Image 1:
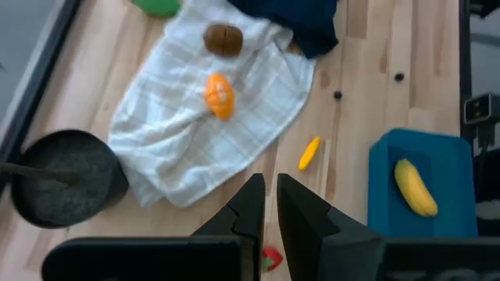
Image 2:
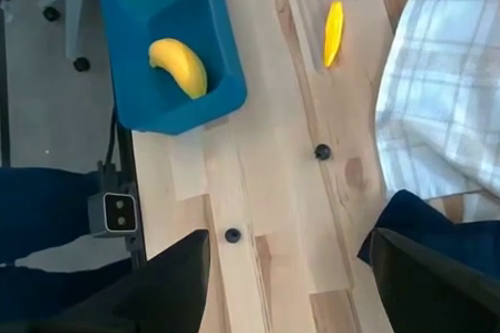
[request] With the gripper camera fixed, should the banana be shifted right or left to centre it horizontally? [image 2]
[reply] Right.
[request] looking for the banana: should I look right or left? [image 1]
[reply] Right.
